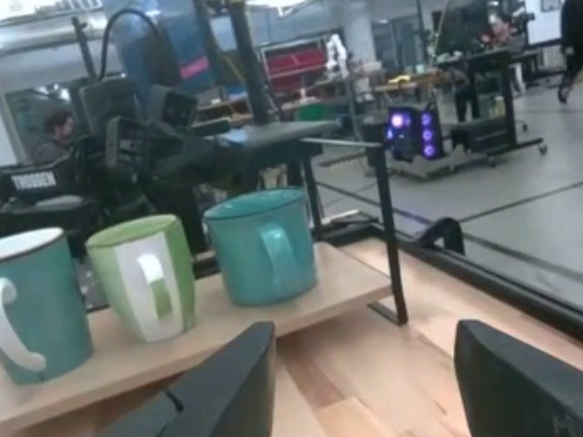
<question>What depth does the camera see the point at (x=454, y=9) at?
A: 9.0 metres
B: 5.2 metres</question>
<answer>B</answer>
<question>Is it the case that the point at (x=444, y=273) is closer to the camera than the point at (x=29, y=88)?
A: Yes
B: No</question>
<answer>A</answer>
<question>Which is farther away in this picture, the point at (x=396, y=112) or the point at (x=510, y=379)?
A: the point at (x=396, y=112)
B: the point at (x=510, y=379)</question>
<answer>A</answer>
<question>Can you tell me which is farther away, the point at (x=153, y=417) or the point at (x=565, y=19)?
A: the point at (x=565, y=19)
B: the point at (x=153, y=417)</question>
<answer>A</answer>
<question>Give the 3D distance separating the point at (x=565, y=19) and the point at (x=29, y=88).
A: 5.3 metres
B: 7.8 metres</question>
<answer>A</answer>
